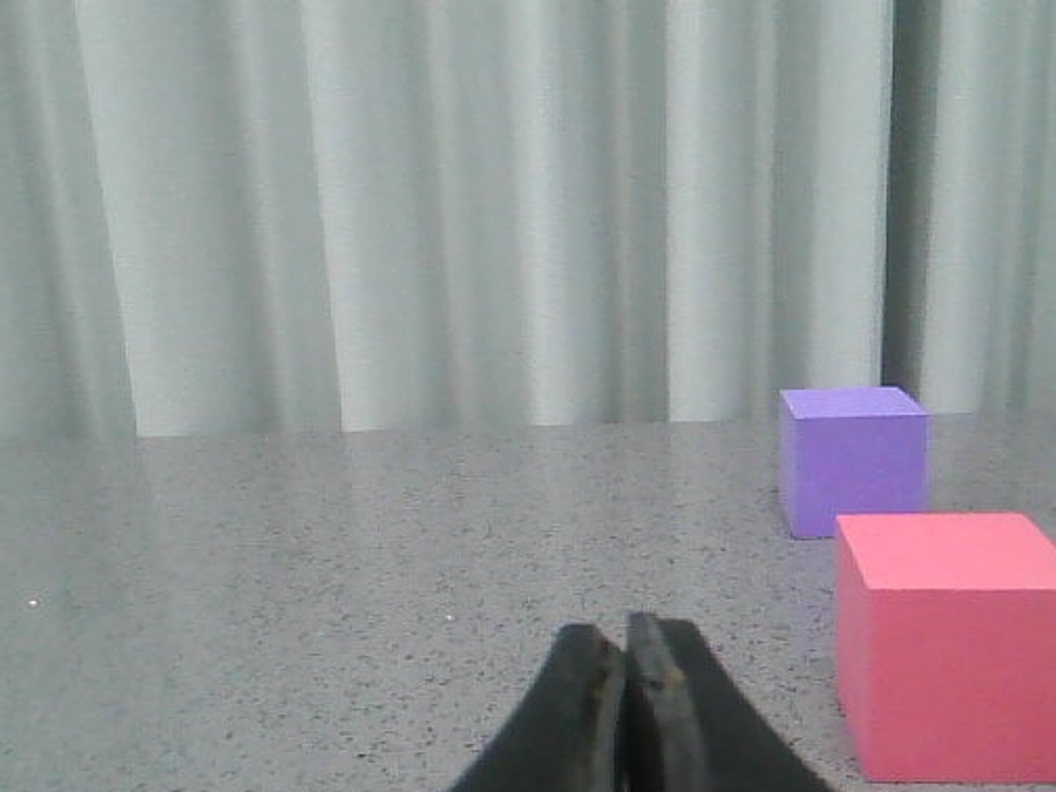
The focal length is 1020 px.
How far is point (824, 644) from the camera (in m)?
0.38
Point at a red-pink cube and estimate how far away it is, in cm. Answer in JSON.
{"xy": [962, 648], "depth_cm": 28.5}
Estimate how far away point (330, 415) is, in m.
0.75
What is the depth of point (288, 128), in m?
0.69
